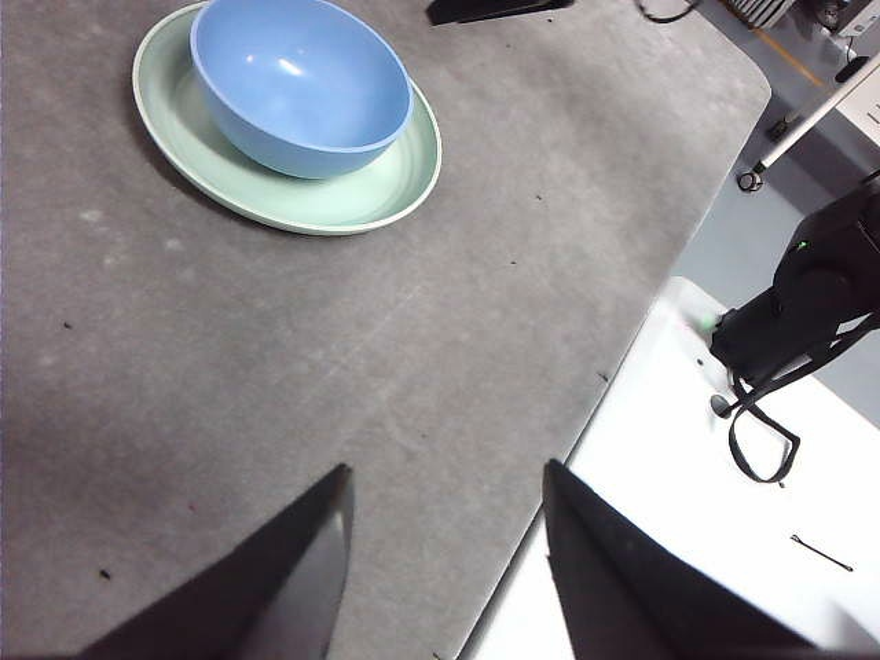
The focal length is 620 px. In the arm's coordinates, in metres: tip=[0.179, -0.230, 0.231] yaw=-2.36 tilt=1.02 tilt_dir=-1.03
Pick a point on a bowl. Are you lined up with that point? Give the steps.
Bowl: pixel (300, 85)
Going straight down, the gripper lands at: (289, 648)
Offset right in the picture: about -0.048 m
Offset up in the picture: about 0.349 m
Picture right, in the arm's axes = (cos(yaw), sin(yaw)) = (cos(-2.36), sin(-2.36)) = (-0.710, -0.704)
Picture up, in the arm's axes = (-sin(yaw), cos(yaw)) = (0.704, -0.710)
Move = offset right * picture right + offset up * picture up = -0.048 * (-0.710, -0.704) + 0.349 * (0.704, -0.710) = (0.280, -0.214) m
Goal = tip + move = (0.179, -0.230) + (0.280, -0.214) = (0.459, -0.444) m
Length of the move = sqrt(0.280^2 + (-0.214)^2) = 0.352 m
Lined up (within 0.02 m)? 0.352 >= 0.02, so no
